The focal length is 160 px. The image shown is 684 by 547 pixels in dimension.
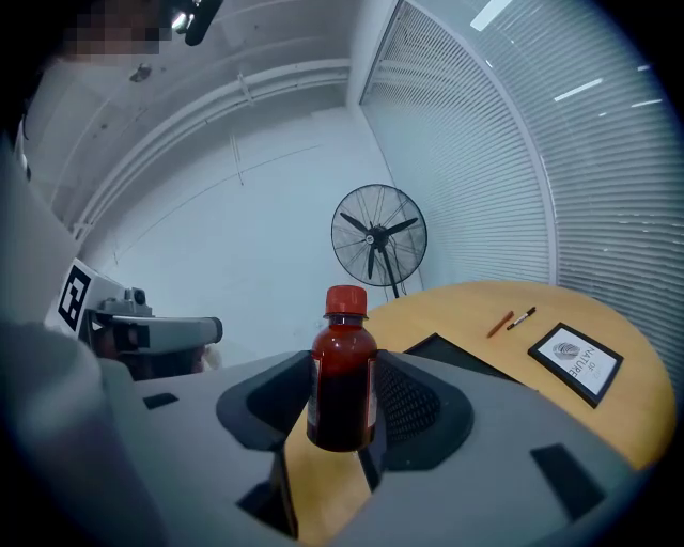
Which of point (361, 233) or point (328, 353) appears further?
point (361, 233)

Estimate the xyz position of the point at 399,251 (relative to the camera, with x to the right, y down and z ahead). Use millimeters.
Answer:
(427, -150, 1189)

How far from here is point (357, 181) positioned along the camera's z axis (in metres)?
1.474

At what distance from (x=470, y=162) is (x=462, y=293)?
635 millimetres

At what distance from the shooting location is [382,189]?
3.335 ft

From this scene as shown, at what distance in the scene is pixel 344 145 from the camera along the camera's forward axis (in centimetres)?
141.9

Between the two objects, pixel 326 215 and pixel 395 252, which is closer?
pixel 395 252

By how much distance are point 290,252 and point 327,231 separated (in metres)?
0.411

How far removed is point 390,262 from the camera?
1265mm

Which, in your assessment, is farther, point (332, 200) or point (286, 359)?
point (332, 200)

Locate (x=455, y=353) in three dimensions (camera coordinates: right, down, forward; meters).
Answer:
(0.226, 0.164, 0.265)

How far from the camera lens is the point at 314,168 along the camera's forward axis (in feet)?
4.660

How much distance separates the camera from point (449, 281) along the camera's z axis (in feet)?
3.488

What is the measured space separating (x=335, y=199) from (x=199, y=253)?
152.5 cm

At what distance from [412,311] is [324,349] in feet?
1.950

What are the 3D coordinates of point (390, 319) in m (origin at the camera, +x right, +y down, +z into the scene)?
(0.185, 0.190, 0.601)

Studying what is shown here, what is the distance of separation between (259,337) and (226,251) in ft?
3.141

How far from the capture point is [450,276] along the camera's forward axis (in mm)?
1038

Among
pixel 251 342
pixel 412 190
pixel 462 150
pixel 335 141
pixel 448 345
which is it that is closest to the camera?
pixel 448 345

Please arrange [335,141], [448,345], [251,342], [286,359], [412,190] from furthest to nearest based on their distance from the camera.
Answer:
[251,342] > [335,141] > [412,190] > [448,345] > [286,359]

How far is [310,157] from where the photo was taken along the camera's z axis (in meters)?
1.402

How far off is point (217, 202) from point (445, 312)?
2024mm

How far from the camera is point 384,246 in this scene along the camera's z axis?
1.217 m
